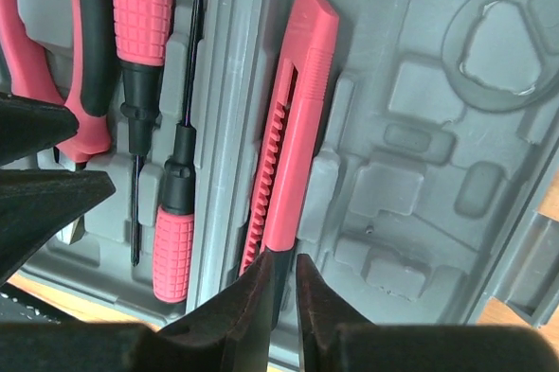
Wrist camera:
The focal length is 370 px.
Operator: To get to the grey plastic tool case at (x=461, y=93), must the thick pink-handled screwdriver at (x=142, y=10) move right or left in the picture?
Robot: Right.
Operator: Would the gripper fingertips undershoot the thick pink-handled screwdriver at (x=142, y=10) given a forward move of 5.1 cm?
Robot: Yes.
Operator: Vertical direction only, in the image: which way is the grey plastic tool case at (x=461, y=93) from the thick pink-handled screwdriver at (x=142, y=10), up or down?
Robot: Down.
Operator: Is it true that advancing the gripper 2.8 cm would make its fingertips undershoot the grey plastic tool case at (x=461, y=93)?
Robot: Yes.
